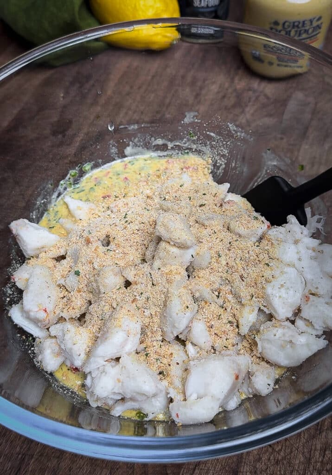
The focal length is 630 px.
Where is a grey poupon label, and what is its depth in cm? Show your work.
Location: (299, 28)
Edge pixels: (270, 28), (321, 28)
Size in pixels = 321 - 270 = 51 px
True size: about 4.5 cm
Distance from the camera = focal length * true size / size in pixels = 630 * 4.5 / 51 = 55.6 cm
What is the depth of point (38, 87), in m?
0.53
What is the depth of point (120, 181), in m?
0.55
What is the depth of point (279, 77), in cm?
52.6
